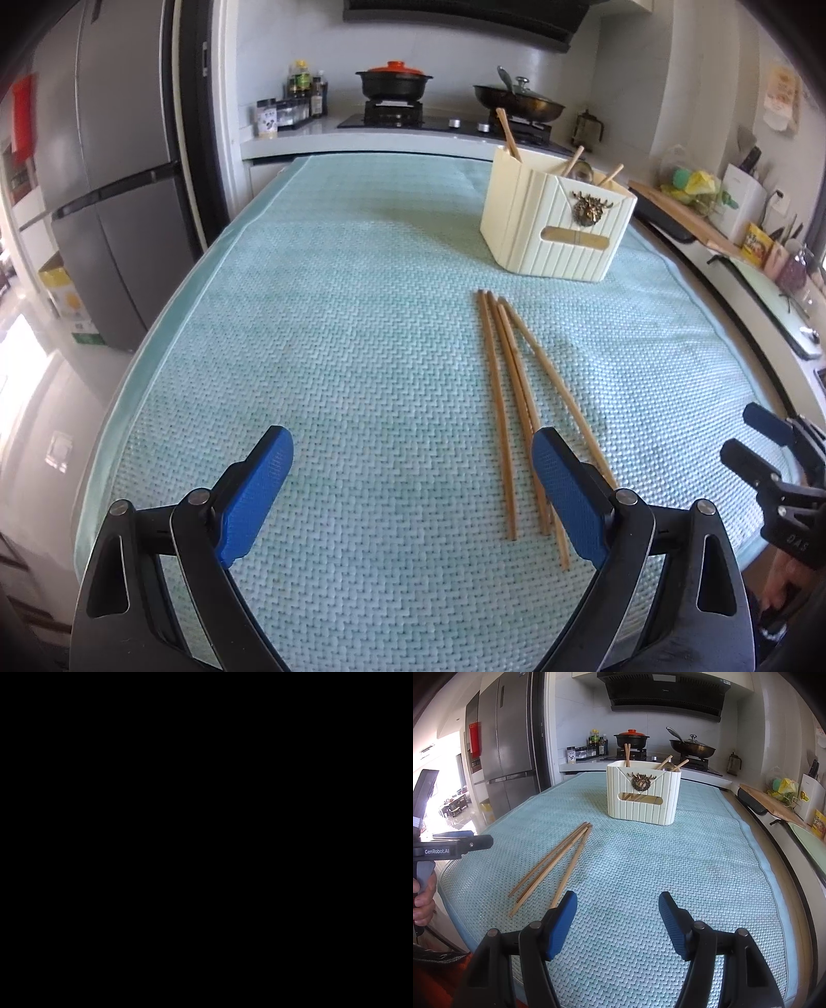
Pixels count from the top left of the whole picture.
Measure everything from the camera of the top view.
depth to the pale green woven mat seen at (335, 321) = 10.7 in
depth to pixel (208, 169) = 23.7 in
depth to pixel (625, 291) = 13.7 in
